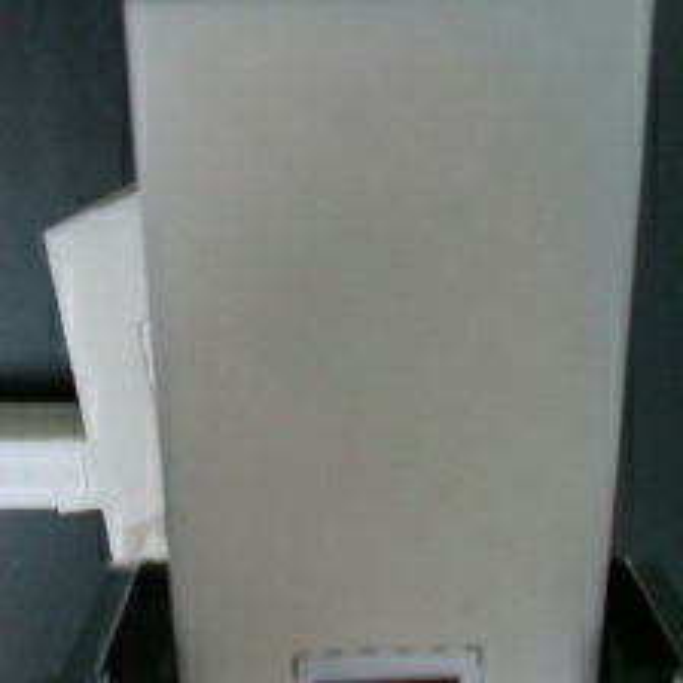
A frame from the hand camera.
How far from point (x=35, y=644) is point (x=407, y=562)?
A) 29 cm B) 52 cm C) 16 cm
A
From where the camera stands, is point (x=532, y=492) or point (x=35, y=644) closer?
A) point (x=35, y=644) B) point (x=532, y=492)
B
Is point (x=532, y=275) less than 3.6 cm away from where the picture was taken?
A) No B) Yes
A
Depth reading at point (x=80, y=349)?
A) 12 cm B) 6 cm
A
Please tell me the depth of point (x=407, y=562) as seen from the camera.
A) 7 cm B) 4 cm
A
